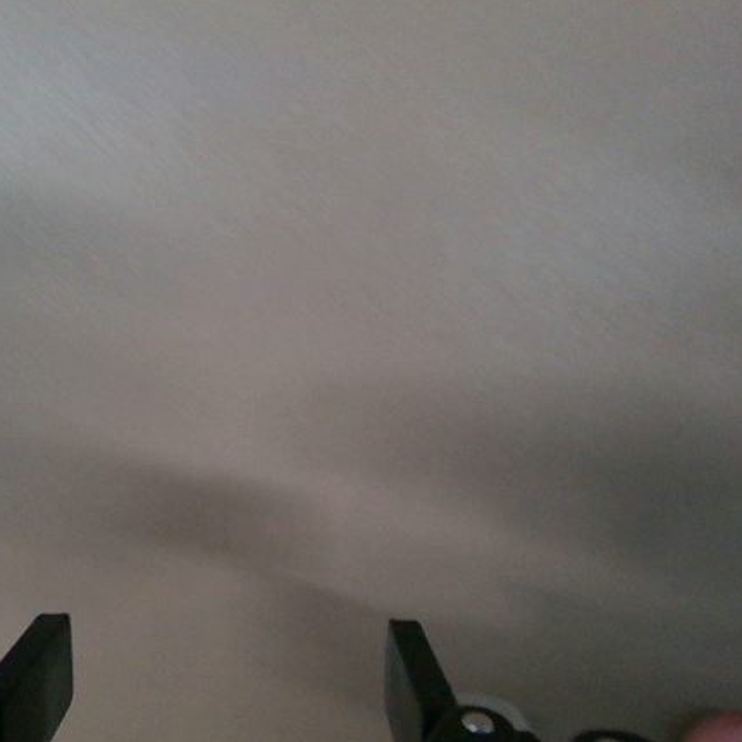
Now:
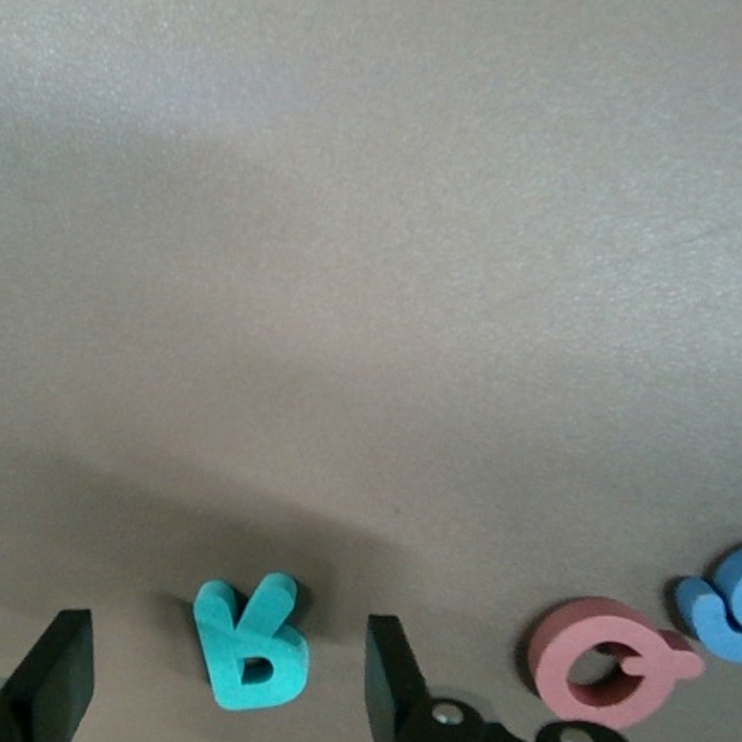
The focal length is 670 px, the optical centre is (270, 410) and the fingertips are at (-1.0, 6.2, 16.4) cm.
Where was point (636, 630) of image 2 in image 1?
out of view
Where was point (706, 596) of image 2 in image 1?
out of view
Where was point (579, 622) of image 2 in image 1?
[723, 730]
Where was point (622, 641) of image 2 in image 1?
out of view
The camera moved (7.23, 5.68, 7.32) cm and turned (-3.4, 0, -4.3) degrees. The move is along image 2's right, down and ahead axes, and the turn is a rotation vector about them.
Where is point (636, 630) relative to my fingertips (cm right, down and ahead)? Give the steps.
Same point in image 1: out of view, so can't triangulate
Depth ~ 15.8 cm
Right of the camera = (x - centre x) * depth / focal length = (636 - 270) * 15.8 / 670 = 8.6 cm
Down from the camera = (y - centre y) * depth / focal length = (630 - 410) * 15.8 / 670 = 5.2 cm
Offset = (right, down, depth) - fingertips = (8.6, 5.2, 15.8) - (-1.0, 6.2, 16.4) = (9.6, -1.0, -0.6) cm
Between the fingers? no
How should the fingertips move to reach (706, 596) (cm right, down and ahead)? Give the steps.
Same point in image 1: out of view, so can't triangulate
Depth ~ 15.4 cm
Right of the camera ~ 10.2 cm
Down from the camera ~ 4.3 cm
Offset = (right, down, depth) - fingertips = (10.2, 4.3, 15.4) - (-1.0, 6.2, 16.4) = (11.2, -1.9, -1.0) cm
Between the fingers? no
